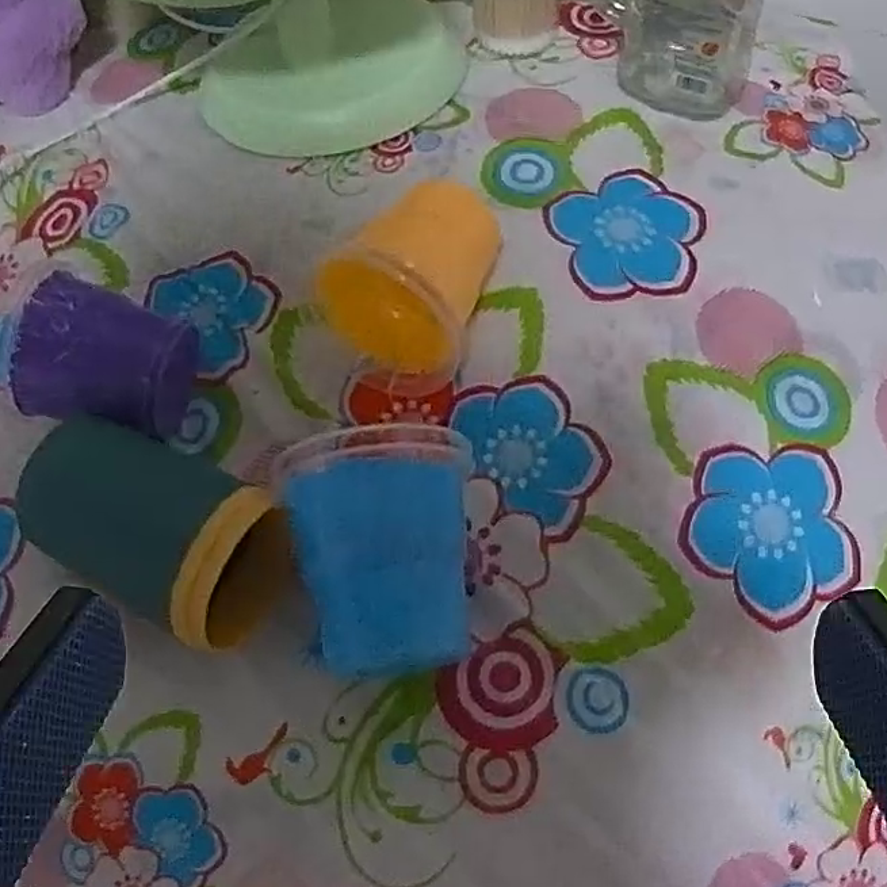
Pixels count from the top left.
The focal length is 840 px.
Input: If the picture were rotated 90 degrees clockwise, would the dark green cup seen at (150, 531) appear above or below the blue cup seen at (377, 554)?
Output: above
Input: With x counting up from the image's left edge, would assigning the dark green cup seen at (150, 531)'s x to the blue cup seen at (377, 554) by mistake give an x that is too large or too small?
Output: too small
